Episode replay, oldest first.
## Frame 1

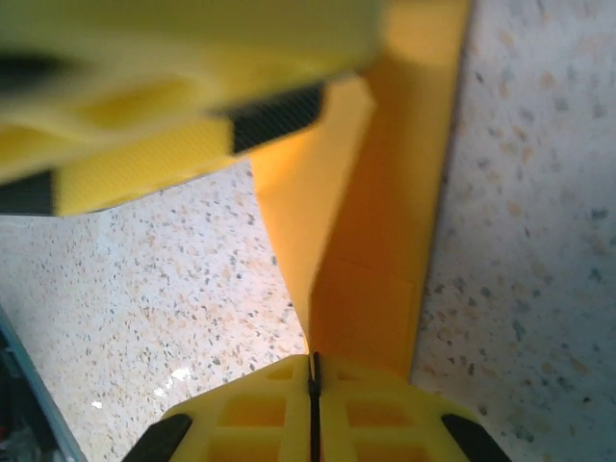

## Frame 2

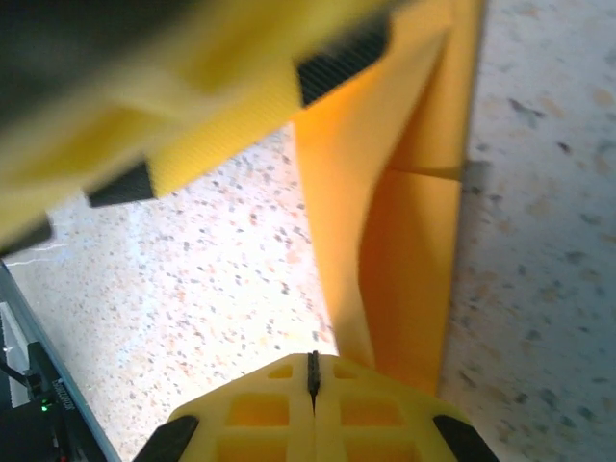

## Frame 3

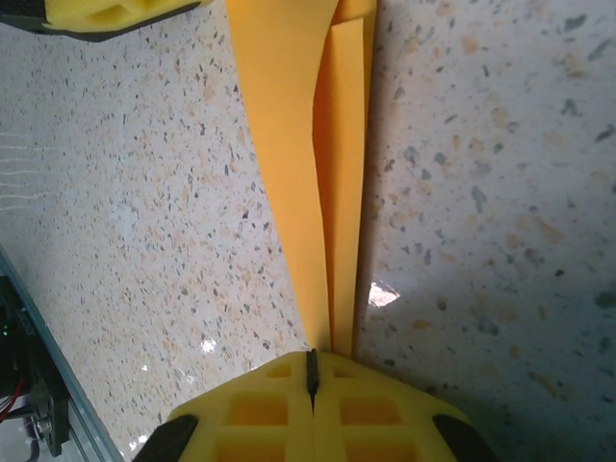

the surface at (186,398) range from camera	15 centimeters
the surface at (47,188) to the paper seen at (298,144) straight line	24 centimeters
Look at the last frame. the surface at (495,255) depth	6 centimeters
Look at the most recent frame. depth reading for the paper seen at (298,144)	8 centimeters
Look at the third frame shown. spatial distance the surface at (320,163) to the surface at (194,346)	9 centimeters
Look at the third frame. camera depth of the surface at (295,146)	9 centimeters
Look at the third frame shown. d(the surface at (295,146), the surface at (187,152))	6 centimeters
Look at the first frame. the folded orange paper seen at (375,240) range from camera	10 centimeters
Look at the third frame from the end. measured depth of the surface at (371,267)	10 centimeters
